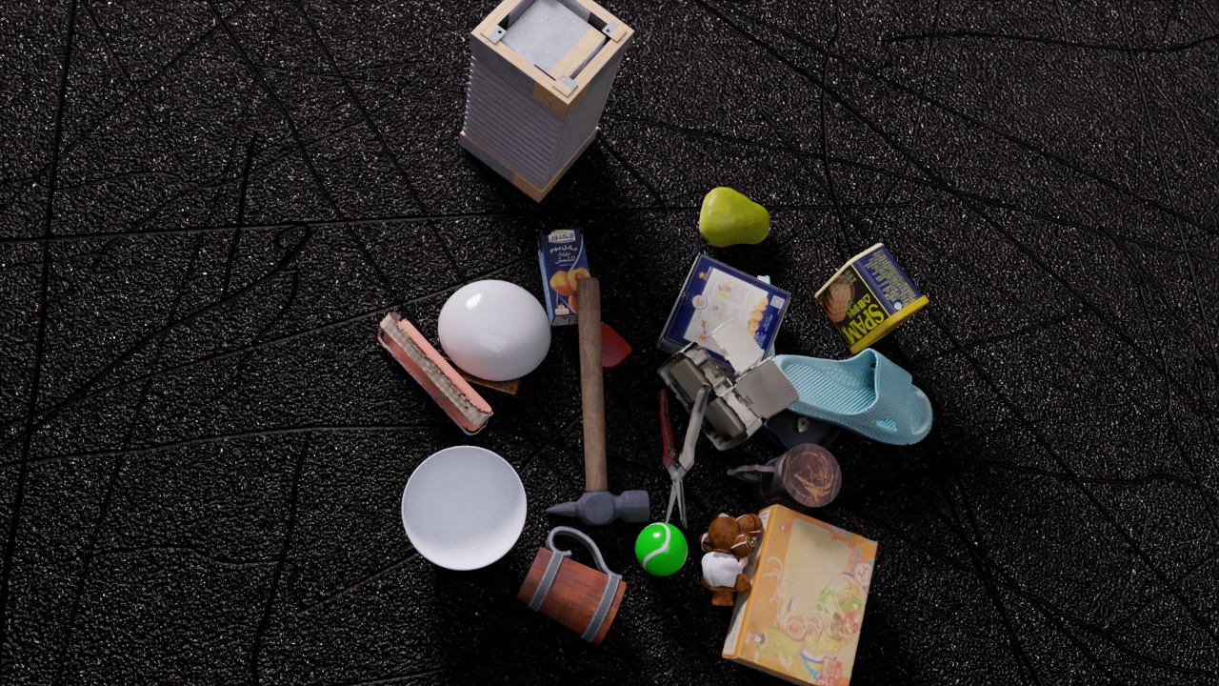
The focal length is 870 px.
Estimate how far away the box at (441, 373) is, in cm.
110.2
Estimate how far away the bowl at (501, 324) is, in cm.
113.8
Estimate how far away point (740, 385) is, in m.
1.082
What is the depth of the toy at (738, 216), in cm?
127.5
